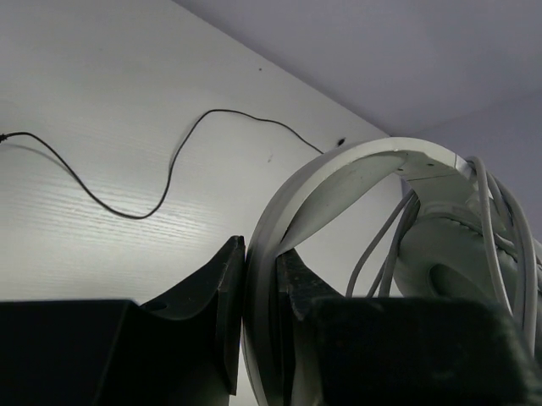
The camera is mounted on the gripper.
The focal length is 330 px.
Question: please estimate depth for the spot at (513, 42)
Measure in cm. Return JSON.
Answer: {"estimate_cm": 55.3}

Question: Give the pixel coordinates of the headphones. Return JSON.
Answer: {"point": [339, 178]}

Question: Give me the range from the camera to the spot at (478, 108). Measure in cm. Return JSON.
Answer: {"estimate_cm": 74.9}

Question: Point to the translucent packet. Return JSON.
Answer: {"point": null}

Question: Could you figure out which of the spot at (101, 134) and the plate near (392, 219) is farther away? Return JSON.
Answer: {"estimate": null}

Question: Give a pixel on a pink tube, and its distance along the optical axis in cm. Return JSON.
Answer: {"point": null, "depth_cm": null}

